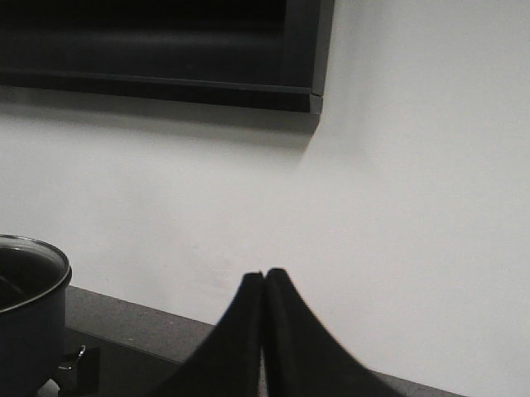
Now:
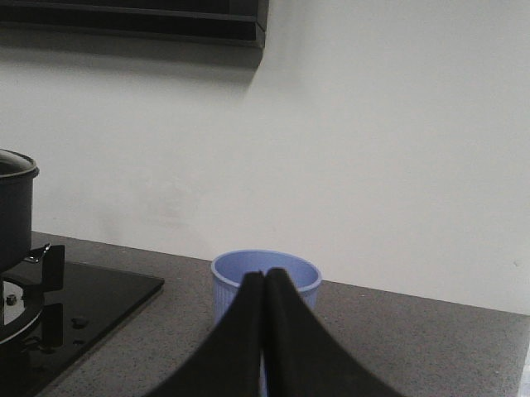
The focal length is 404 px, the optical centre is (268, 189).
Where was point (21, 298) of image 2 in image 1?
out of view
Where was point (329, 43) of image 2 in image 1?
[397, 106]
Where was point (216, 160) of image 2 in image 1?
[268, 230]
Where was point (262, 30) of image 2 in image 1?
[319, 96]
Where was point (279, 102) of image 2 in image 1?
[338, 171]
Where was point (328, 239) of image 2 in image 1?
[395, 329]
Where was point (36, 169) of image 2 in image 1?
[69, 274]
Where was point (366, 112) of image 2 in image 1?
[443, 187]
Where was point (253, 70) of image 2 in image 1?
[309, 135]
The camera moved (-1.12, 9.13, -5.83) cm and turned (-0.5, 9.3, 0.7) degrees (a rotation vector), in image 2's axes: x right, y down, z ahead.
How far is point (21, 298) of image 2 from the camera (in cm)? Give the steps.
Same point in image 1: out of view, so can't triangulate
Depth by eye: about 40.5 cm
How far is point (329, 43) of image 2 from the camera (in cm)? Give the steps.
Same point in image 1: (397, 106)
Lens distortion: small
Without the rotation = (397, 106) rotated by (0.5, -9.3, -0.7) degrees = (327, 104)
Shift in y = 104 - 43 = 61 px
Pixels from centre = 104 - 189 = -85 px
Depth = (focal length * move down - pixels from centre * move ahead) / shift = (404 * 9.13 - (-85) * (-5.83)) / 61 = (3688.52 - 495.55) / 61 = 3192.97 / 61 = 52.3 cm
